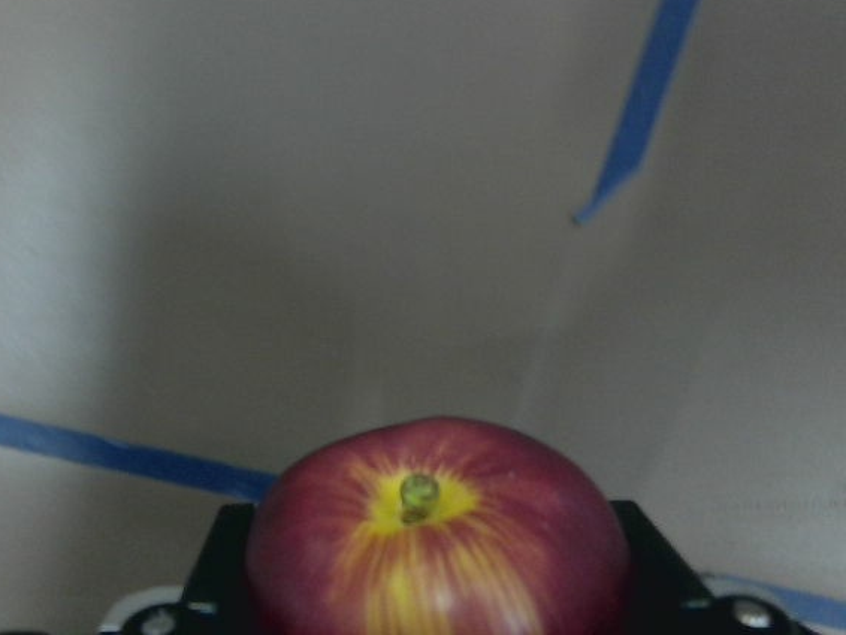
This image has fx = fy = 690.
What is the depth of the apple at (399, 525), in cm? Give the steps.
True span ≈ 6.8 cm
Opposite edges: (251, 525), (619, 525)
Span in the image = 619 - 251 = 368 px
Distance from the camera = focal length × true span / span in the image = 690 × 6.8 / 368 = 12.8 cm
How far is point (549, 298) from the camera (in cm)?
19.8
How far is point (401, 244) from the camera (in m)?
0.195
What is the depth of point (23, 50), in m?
0.185
